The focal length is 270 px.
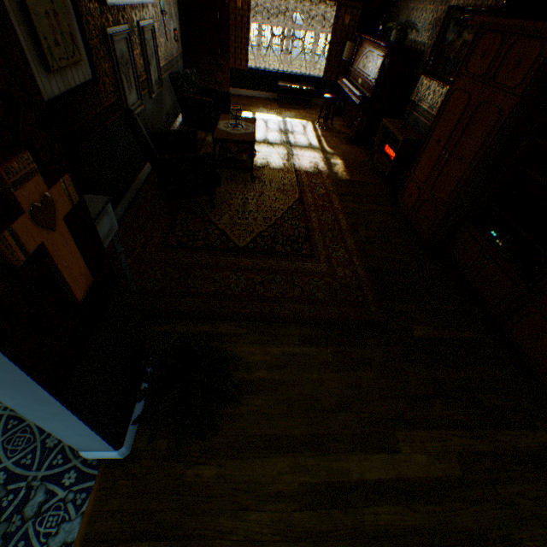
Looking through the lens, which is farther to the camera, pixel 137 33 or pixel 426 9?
pixel 426 9

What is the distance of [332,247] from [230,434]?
271 cm

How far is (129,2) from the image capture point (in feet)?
11.9

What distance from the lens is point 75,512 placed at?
1.75 meters

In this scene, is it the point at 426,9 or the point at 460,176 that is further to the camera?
the point at 426,9

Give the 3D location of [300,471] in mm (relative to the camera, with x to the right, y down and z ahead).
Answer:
(201, 1479, 2045)

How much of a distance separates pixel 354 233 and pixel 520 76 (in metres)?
2.42

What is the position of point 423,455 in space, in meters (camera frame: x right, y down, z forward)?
(1.22, 1.47, 2.22)

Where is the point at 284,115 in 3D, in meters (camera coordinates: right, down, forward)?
(0.32, -4.78, 8.29)

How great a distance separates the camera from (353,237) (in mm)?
4184

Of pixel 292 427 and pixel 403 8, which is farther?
pixel 403 8

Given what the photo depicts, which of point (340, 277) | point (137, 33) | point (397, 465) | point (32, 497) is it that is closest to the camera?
point (32, 497)

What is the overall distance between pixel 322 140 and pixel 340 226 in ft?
12.8

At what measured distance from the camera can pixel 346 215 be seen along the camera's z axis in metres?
4.66

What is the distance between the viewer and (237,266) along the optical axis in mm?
3449

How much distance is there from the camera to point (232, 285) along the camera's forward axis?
321 cm

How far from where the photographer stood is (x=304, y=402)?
240 cm

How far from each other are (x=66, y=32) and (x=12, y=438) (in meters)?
3.38

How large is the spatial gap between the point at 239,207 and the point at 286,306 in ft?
6.79

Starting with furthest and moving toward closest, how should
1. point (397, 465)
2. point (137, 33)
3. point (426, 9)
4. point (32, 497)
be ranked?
1. point (426, 9)
2. point (137, 33)
3. point (397, 465)
4. point (32, 497)

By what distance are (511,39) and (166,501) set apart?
536 cm

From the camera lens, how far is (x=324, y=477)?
2035 millimetres

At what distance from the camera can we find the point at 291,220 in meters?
4.29
